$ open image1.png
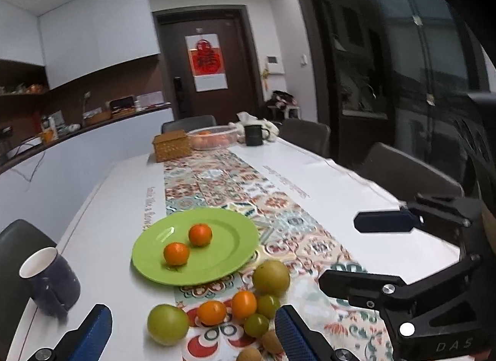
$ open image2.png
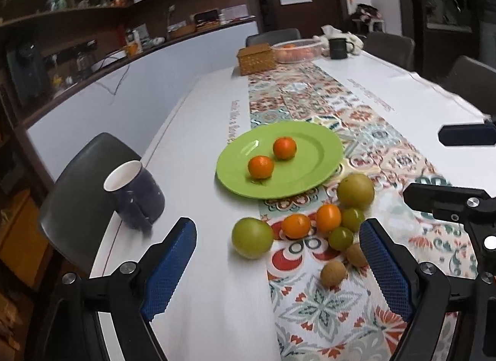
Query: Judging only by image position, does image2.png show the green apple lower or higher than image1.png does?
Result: higher
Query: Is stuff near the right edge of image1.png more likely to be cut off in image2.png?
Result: yes
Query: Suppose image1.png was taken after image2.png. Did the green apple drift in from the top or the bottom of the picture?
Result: the top
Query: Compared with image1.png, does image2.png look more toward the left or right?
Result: left
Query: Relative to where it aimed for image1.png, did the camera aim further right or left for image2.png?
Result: left
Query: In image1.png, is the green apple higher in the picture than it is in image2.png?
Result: no
